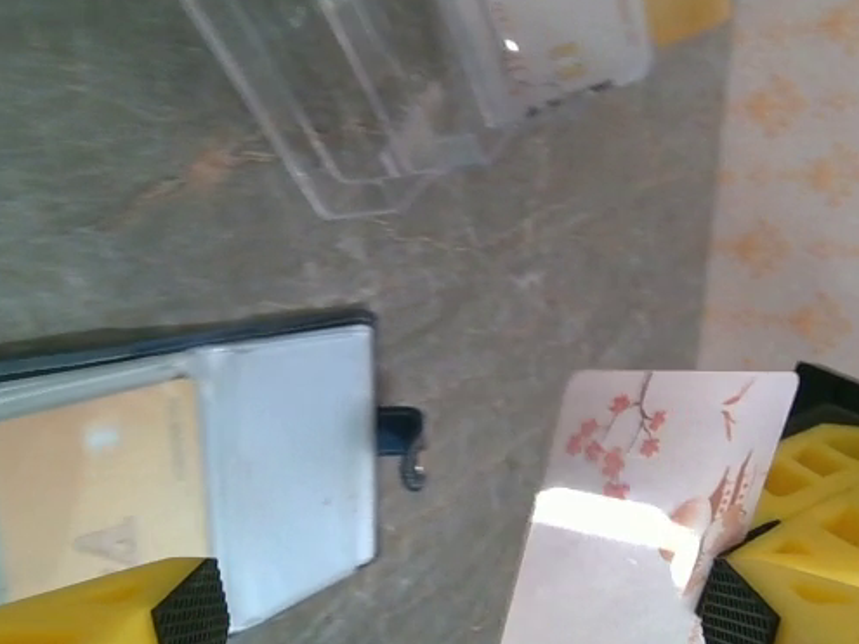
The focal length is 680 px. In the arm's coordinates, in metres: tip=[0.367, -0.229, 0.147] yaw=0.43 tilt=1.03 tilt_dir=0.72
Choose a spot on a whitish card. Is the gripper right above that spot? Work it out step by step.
Whitish card: at (637, 561)
Spot straight below the gripper: (21, 432)
Gap right in the image ≈ 0.033 m
Gap up in the image ≈ -0.007 m
Image right, in the arm's axes = (cos(yaw), sin(yaw)) = (cos(0.43), sin(0.43)) = (0.909, 0.417)
Image up, in the arm's axes = (-sin(yaw), cos(yaw)) = (-0.417, 0.909)
Move = gap right · image right + gap up · image up = 0.033 · (0.909, 0.417) + (-0.007) · (-0.417, 0.909) = (0.033, 0.007) m
Target = tip + move = (0.367, -0.229) + (0.033, 0.007) = (0.400, -0.222) m
Distance to move = √(0.033² + 0.007²) = 0.034 m
Lined up (within 0.02 m)? 0.034 ≥ 0.02, so no
